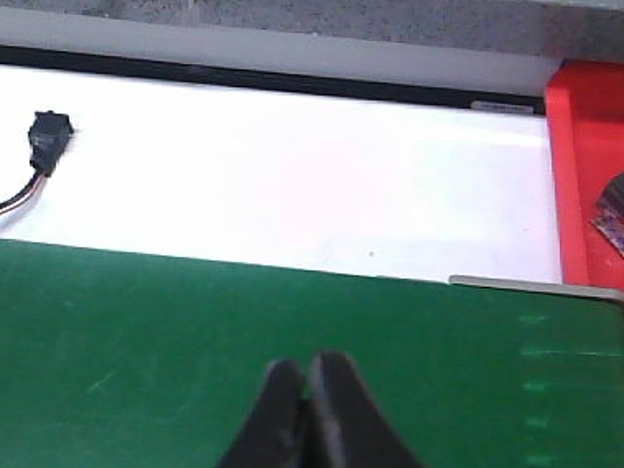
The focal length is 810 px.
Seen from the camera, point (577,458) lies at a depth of 31.5 centimeters.
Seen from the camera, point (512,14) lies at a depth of 43.7 centimeters.
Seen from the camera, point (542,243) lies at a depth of 45.5 centimeters.
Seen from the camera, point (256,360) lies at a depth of 33.4 centimeters.
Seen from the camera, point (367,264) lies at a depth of 44.5 centimeters.
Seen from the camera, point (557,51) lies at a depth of 45.5 centimeters.
